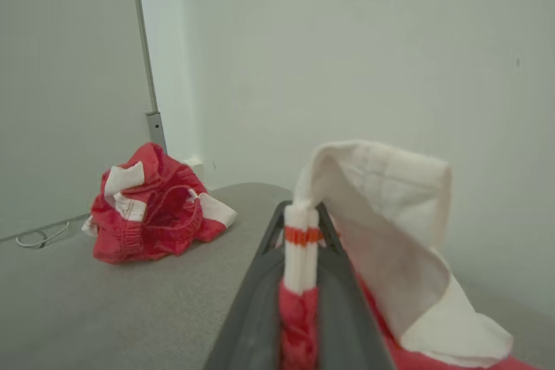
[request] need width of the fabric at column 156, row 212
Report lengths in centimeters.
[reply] 12.5 centimeters
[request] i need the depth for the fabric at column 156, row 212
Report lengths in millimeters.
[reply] 366 millimeters
